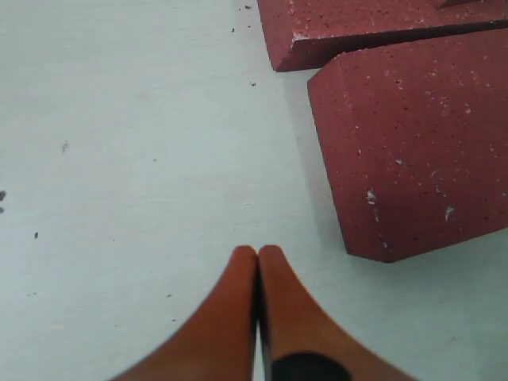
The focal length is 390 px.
Along the approach vector, what's the offset from the TCP to the brick @ [411, 114]? 12.0 cm
How big a vertical shift, in the gripper frame, aims the gripper at the brick @ [411, 114]? 2.4 cm up
Which direction and how far sideways to align the fingertips with the brick @ [411, 114]? 8.8 cm to the right
